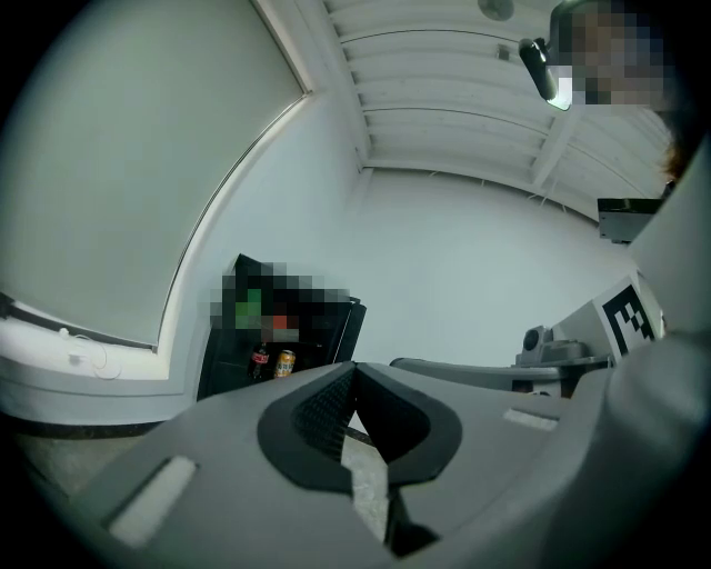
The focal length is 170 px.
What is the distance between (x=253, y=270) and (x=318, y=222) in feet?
3.580

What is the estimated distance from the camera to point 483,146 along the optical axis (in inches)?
46.94

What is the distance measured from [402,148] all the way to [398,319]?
6.207ft

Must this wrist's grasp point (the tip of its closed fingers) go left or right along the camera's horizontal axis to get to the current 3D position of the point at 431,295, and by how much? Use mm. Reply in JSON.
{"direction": "right", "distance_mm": 596}

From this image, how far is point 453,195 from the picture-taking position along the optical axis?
1492mm

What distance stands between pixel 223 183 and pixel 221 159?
5.56 inches

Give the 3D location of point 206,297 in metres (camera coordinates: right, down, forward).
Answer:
(-0.709, 0.075, 0.642)

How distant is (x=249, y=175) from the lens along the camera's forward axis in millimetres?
699

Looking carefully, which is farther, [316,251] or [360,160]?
[360,160]

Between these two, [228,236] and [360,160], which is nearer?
[228,236]

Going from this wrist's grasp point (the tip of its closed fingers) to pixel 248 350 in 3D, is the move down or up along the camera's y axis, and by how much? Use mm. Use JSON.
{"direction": "down", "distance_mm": 212}

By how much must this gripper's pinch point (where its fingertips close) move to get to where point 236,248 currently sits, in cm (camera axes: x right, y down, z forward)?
(-62.4, -22.5, 64.3)

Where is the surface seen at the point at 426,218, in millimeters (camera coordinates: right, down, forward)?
(675, -607, 1483)

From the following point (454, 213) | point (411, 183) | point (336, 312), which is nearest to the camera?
point (336, 312)

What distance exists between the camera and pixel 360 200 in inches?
67.22

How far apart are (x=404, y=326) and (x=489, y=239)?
3.632 ft

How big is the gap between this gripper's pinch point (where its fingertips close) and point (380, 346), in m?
1.225

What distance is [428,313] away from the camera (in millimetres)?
1226

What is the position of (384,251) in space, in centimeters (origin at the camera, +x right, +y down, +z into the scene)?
(26.3, -26.8, 147.1)

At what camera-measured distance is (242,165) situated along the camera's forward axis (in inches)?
29.51

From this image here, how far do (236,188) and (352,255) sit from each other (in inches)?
41.52

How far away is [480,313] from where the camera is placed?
1.119 meters

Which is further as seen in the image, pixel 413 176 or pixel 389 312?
pixel 413 176

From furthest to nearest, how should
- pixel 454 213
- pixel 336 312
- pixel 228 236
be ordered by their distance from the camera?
pixel 454 213 > pixel 228 236 > pixel 336 312

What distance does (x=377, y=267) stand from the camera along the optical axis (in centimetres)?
144.2

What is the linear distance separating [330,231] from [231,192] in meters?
0.960

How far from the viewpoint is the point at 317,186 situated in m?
1.214
